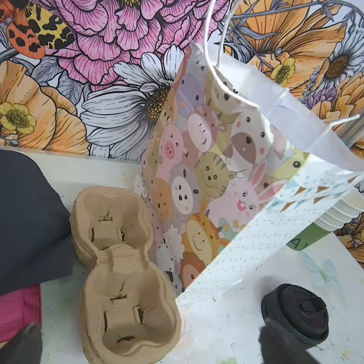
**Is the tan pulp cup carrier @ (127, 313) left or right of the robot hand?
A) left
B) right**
A

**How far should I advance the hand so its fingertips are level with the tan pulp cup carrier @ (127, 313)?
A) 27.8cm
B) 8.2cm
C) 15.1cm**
C

